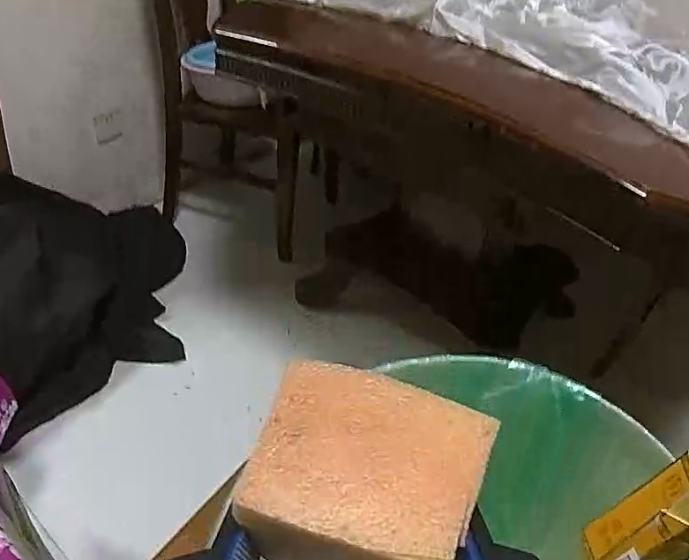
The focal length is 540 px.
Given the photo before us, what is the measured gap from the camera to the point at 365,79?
589 mm

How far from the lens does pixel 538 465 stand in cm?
28.0

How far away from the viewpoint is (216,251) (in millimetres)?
1532

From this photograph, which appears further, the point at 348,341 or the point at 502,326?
the point at 348,341

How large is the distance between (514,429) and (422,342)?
1041 millimetres

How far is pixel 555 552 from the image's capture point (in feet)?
0.92

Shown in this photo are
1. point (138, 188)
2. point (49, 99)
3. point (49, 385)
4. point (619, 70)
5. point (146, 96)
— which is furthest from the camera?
point (138, 188)

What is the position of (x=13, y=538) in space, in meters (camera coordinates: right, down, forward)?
(-0.138, 0.099, 0.172)

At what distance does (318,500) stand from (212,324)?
1251mm

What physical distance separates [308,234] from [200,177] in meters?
0.51

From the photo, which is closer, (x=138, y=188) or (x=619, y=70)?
(x=619, y=70)

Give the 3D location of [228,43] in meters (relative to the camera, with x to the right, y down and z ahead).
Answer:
(-0.161, -0.338, 0.700)

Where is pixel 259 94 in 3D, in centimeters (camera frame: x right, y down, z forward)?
(-19.3, -43.5, 119.5)

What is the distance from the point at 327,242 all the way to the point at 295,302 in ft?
0.65

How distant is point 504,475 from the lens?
0.30 metres

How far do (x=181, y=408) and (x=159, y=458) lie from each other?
13.0 centimetres

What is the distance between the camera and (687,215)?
0.44 meters

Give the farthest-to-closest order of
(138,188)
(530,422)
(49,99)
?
(138,188)
(49,99)
(530,422)

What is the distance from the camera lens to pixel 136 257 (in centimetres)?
137.7

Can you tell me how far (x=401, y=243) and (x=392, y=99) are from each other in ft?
2.32

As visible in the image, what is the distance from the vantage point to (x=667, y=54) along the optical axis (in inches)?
32.35

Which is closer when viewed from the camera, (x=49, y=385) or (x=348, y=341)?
(x=49, y=385)

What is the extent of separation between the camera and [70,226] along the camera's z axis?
126.4 cm
